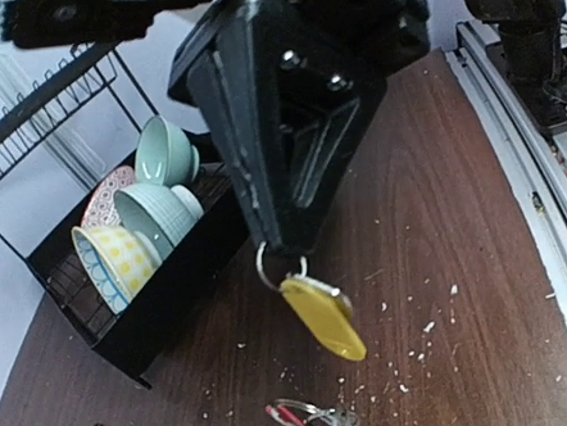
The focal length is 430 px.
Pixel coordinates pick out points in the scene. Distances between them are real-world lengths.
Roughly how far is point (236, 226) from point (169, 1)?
0.268 m

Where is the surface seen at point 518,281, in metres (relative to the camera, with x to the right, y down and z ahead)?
(0.158, 0.046, 0.258)

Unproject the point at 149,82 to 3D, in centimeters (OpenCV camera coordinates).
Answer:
(-23.0, -22.0, 69.1)

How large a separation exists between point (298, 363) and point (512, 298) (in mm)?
162

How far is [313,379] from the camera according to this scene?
0.959 feet

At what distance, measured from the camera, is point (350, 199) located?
0.409m

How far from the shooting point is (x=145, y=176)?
1.863 ft

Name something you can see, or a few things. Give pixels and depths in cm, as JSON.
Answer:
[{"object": "yellow-tagged key", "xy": [321, 317], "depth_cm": 14.4}]

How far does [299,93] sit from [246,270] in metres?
0.285

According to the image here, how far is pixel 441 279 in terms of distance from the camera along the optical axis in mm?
293

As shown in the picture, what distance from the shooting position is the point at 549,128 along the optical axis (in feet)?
1.060

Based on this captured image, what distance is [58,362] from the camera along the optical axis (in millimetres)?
488

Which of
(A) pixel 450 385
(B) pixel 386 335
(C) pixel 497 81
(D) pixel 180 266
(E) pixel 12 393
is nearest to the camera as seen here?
(A) pixel 450 385

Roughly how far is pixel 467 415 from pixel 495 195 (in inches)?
7.11

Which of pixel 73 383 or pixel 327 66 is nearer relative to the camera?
pixel 327 66

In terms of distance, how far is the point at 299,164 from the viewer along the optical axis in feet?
0.530

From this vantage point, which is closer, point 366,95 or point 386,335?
point 366,95

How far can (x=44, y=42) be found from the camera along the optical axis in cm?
11.6
